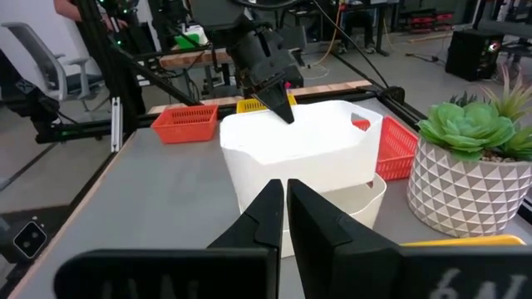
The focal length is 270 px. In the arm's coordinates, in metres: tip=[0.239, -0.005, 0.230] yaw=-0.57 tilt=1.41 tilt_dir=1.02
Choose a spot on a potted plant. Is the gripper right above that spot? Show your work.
Potted plant: at (470, 181)
Spot straight below the gripper: below the picture
Offset right in the picture ~ 0.216 m
Offset up in the picture ~ 0.168 m
Picture right, in the arm's axes = (cos(yaw), sin(yaw)) = (cos(-0.57), sin(-0.57)) = (0.842, -0.540)
Picture up, in the arm's axes = (-sin(yaw), cos(yaw)) = (0.540, 0.842)
Move = offset right * picture right + offset up * picture up = 0.216 * (0.842, -0.540) + 0.168 * (0.540, 0.842) = (0.273, 0.025) m
New position = tip + move = (0.239, -0.005) + (0.273, 0.025) = (0.512, 0.020) m
Length of the move = sqrt(0.273**2 + 0.025**2) = 0.274 m
Lined up (within 0.02 m)? 0.274 >= 0.02, so no
